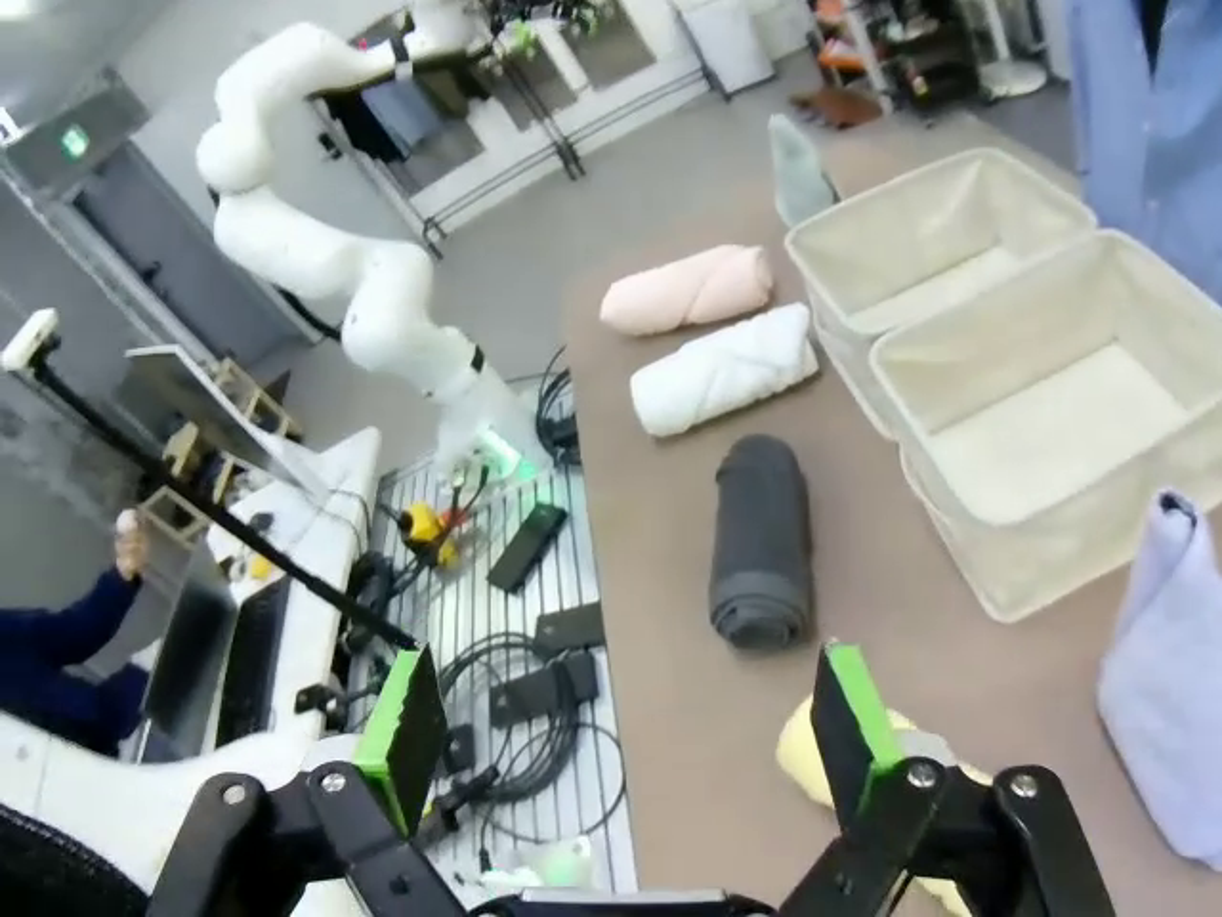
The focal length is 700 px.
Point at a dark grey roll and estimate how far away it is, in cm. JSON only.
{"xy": [762, 541], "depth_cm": 56.2}
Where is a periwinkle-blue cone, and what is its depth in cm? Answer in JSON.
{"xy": [1169, 669], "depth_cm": 30.1}
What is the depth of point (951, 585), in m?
0.53
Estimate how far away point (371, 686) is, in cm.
90.9
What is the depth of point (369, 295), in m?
0.90
